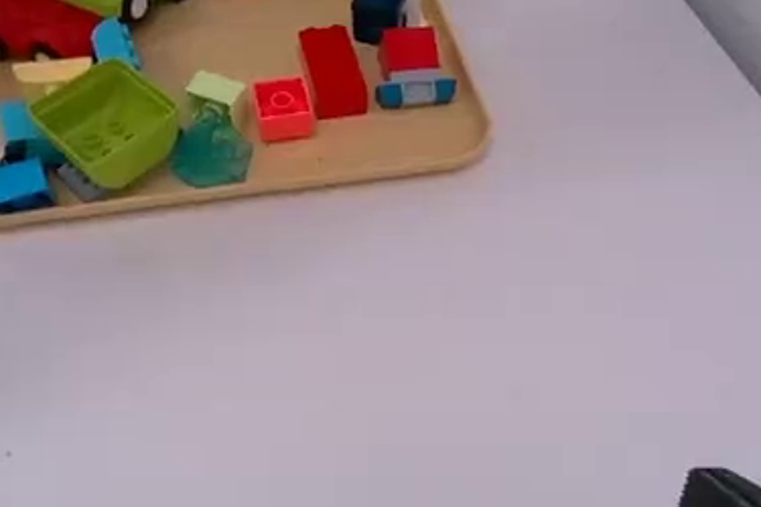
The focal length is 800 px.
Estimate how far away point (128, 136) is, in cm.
45.5
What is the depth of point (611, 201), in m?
0.46
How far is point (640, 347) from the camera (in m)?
0.40
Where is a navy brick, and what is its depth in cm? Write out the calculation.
Location: (378, 13)
Edge pixels: (352, 8), (404, 8)
Size in pixels = 404 - 352 = 52 px
True size: about 3.4 cm
Distance from the camera = focal length * true size / size in pixels = 800 * 3.4 / 52 = 52.3 cm
